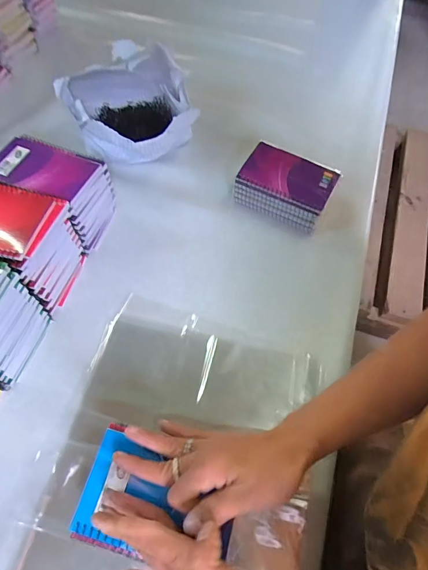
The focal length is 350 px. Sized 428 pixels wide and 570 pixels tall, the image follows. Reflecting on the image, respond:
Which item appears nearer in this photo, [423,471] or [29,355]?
[423,471]

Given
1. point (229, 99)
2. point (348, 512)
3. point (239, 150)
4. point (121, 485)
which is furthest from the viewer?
point (229, 99)

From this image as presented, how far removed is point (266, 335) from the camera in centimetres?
44.4

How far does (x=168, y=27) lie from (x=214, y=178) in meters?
0.426

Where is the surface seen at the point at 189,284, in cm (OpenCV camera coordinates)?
(-3.2, -0.1, 47.5)

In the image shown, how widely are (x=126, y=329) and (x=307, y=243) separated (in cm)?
28.3

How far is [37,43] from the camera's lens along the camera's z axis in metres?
0.720

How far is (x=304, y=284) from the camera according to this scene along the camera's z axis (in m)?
0.481

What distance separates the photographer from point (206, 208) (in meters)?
0.553

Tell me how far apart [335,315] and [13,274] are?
0.373 m

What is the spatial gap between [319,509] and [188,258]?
1.094 ft

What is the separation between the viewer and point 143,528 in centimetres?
26.0

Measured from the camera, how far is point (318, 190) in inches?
19.17

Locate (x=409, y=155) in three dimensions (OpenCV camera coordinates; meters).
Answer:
(0.838, -0.555, 1.513)

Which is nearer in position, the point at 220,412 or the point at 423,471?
the point at 423,471

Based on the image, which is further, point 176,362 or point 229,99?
point 229,99

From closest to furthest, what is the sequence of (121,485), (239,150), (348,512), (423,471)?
1. (423,471)
2. (121,485)
3. (348,512)
4. (239,150)

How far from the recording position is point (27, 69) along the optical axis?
704mm

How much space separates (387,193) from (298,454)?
1.416 metres

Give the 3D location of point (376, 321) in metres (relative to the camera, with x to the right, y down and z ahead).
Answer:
(0.562, 0.125, 1.217)

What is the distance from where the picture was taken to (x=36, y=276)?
0.394 m

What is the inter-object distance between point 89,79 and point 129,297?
38.0 cm

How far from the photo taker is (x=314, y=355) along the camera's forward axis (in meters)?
0.426
